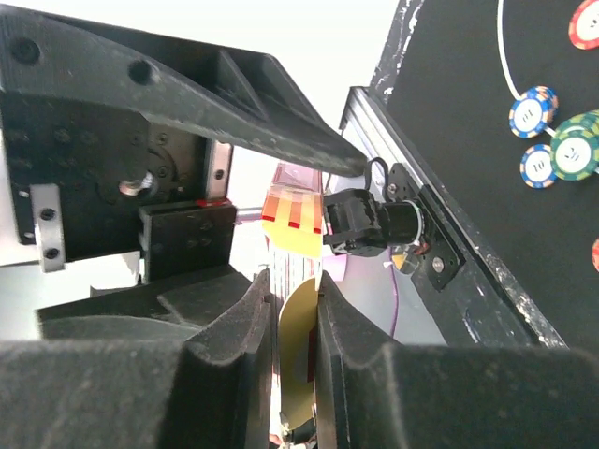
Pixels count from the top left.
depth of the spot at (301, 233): 109 mm.
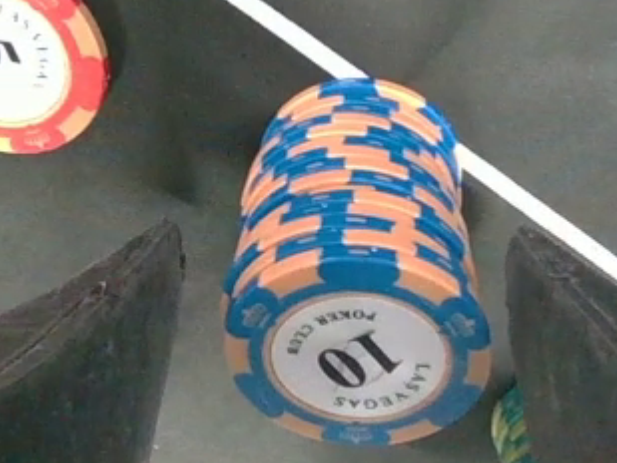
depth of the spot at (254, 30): 140 mm.
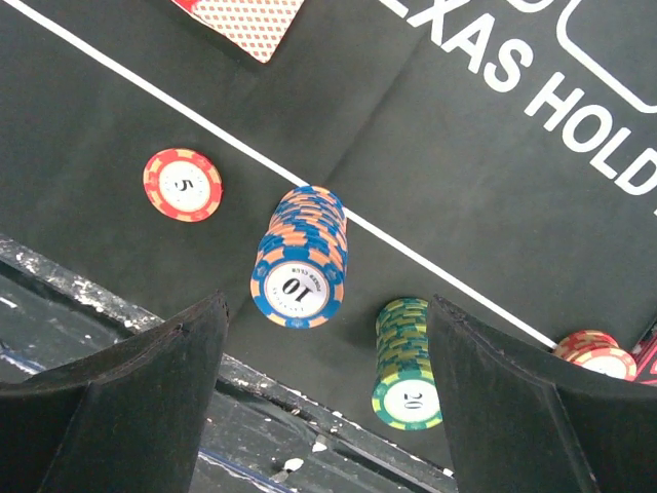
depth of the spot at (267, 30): 172 mm.
